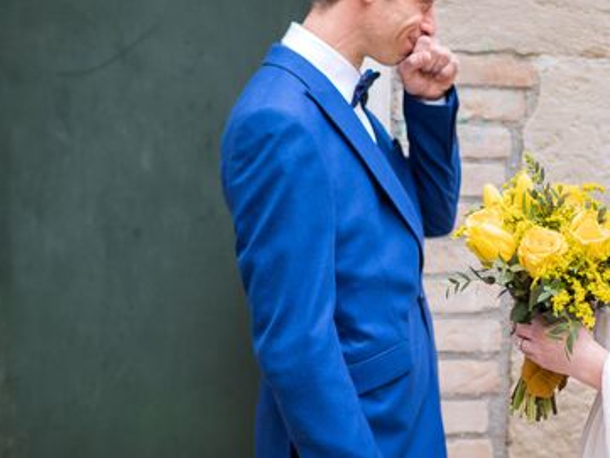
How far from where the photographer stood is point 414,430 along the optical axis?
7.02 feet

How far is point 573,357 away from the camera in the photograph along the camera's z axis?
79.6 inches

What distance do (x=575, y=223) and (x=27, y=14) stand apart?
167cm

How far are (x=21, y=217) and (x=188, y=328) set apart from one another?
1.74 ft

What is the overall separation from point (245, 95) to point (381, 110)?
0.91 metres

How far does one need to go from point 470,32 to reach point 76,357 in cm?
135

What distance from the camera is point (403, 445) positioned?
2081 mm

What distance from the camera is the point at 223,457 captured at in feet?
10.3

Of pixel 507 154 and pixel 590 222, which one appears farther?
pixel 507 154

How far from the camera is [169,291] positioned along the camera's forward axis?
3.09m

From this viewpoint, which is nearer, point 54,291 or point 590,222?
point 590,222

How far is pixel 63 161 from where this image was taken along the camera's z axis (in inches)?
120

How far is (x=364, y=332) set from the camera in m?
1.99

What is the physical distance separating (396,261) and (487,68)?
0.99m

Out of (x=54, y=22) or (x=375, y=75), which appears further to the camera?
(x=54, y=22)

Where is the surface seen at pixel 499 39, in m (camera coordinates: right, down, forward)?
(0.49, -0.48, 2.85)

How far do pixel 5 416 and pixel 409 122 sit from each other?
1463 mm

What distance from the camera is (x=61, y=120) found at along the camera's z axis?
9.99ft

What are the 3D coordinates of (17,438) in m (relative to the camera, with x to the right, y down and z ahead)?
(-0.77, 0.56, 3.12)

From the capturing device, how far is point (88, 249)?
307 cm

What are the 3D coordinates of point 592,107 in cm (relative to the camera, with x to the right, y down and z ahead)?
(73, -31, 286)
